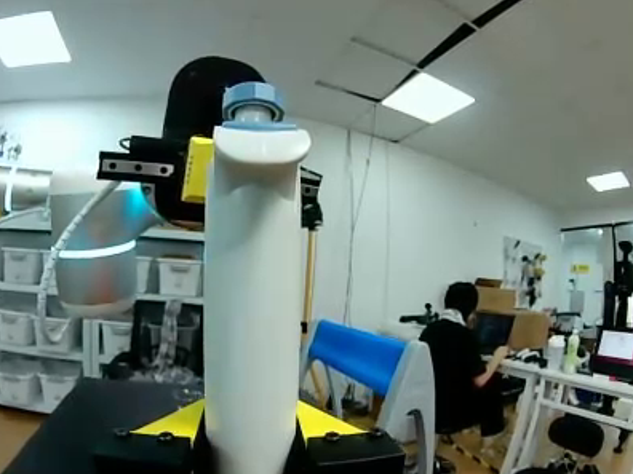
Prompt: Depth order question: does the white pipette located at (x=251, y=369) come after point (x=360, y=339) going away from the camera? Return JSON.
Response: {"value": false}

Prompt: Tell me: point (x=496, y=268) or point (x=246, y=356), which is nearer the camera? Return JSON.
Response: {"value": "point (x=246, y=356)"}

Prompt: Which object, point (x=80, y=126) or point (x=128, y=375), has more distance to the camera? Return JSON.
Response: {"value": "point (x=80, y=126)"}

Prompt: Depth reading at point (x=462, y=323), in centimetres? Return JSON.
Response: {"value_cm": 169}

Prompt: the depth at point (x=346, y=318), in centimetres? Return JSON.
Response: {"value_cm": 293}

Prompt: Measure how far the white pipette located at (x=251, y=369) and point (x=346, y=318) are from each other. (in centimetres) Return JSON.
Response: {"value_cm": 295}

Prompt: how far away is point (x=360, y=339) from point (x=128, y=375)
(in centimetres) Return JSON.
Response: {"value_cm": 157}

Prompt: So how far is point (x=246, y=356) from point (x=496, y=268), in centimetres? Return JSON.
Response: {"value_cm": 453}

